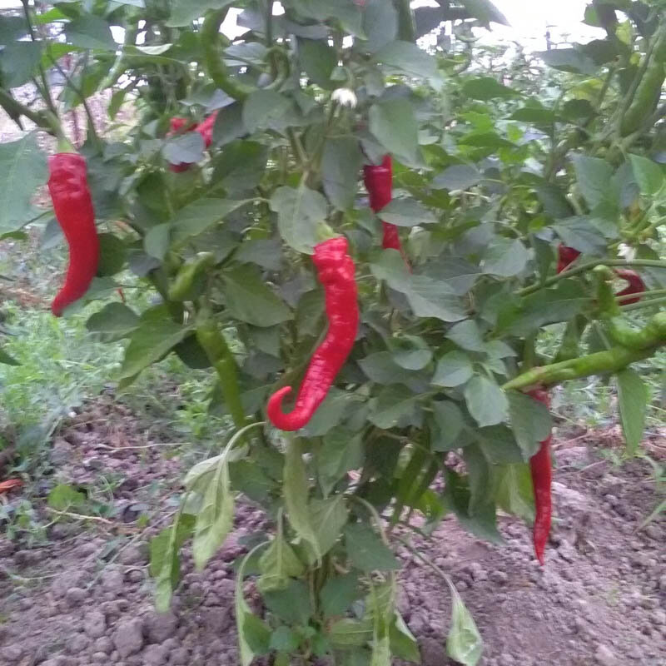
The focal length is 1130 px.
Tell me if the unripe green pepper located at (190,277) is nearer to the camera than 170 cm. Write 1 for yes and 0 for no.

1

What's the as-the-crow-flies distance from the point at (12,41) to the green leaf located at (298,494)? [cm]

~44.1 cm

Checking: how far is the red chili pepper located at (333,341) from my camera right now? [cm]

~89.9 cm

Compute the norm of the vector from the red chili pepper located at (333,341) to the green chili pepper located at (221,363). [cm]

~11.4 cm

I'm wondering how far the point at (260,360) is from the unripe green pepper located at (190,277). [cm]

~13.3 cm

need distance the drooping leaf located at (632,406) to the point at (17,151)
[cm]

~53.1 cm

